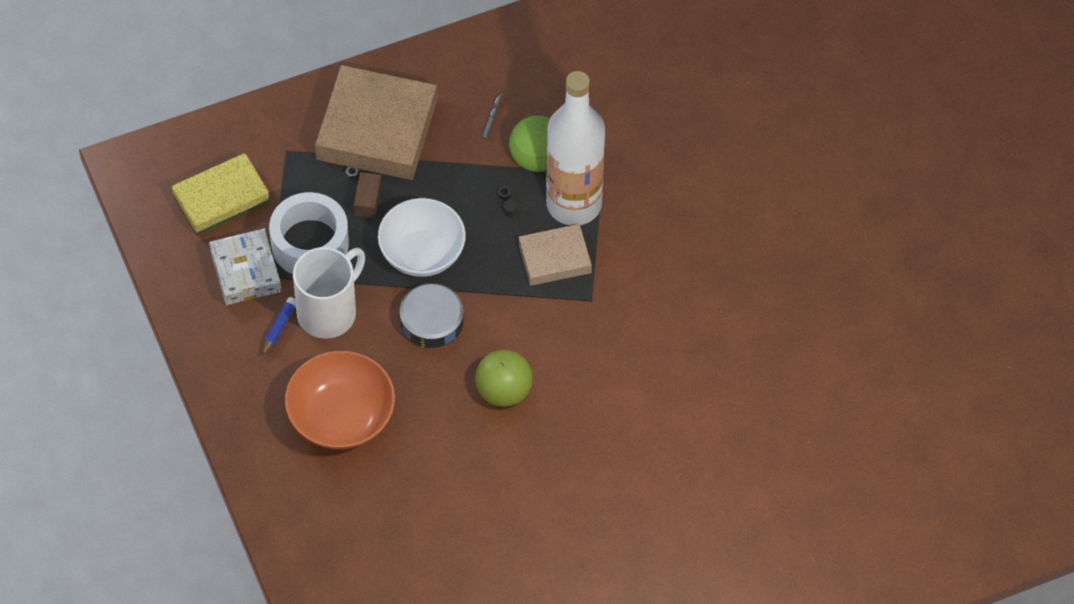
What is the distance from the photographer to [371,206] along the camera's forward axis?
17.009 ft

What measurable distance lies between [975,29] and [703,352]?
25.70 inches

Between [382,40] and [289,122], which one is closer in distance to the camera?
[289,122]

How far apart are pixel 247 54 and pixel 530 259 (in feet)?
4.15

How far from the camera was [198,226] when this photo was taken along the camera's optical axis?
203.91 inches

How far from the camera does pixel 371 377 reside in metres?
5.06

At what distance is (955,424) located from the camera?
16.599ft

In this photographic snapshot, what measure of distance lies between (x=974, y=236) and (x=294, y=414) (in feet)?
3.15

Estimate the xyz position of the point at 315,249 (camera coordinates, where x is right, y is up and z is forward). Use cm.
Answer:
(-29.3, 6.9, 506.5)

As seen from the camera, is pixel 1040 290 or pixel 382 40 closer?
pixel 1040 290

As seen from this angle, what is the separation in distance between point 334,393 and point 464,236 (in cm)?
28.1

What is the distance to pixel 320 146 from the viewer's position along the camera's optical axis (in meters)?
5.22

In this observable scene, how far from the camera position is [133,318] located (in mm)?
6026

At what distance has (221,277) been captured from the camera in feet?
16.84

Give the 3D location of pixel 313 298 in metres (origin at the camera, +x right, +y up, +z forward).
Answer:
(-0.294, 0.005, 5.029)

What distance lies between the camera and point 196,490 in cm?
587.5

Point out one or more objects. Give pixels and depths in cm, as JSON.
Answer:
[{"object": "mug", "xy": [326, 290], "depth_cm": 515.0}, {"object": "can", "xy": [431, 315], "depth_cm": 509.6}]
